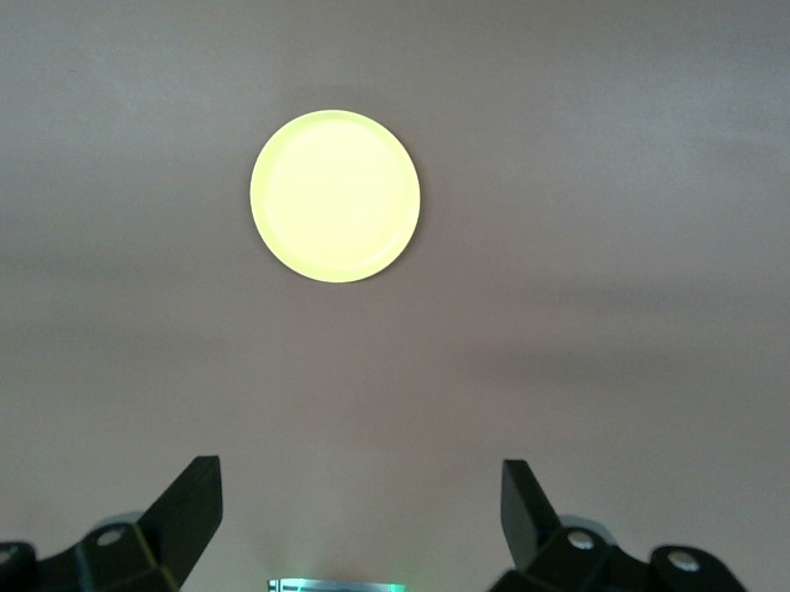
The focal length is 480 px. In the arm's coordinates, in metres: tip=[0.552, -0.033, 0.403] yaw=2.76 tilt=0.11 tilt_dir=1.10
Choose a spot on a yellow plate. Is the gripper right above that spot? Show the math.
Yellow plate: at (336, 185)
Spot straight below the gripper: (388, 269)
Error right in the picture: about -0.056 m
Error up in the picture: about 0.097 m
Picture right, in the arm's axes = (cos(yaw), sin(yaw)) = (cos(2.76), sin(2.76)) = (-0.928, 0.372)
Picture up, in the arm's axes = (-sin(yaw), cos(yaw)) = (-0.372, -0.928)
Move = error right * picture right + error up * picture up = -0.056 * (-0.928, 0.372) + 0.097 * (-0.372, -0.928) = (0.016, -0.111) m
New position = tip + move = (0.552, -0.033) + (0.016, -0.111) = (0.568, -0.144) m
Distance to move = sqrt(0.016^2 + (-0.111)^2) = 0.112 m
Lined up (within 0.02 m)? 0.112 >= 0.02, so no
